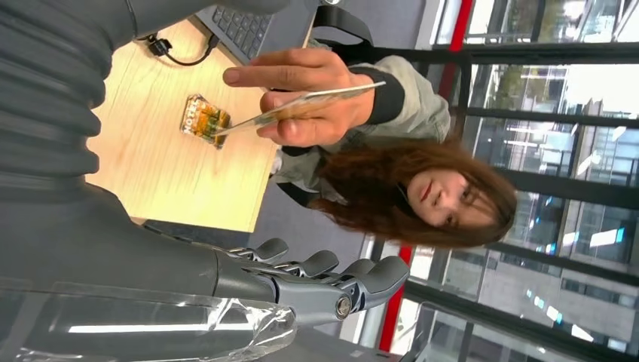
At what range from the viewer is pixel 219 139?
1.781ft

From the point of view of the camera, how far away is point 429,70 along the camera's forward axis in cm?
116.0

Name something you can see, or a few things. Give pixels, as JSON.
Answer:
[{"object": "ID card", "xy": [301, 105]}]
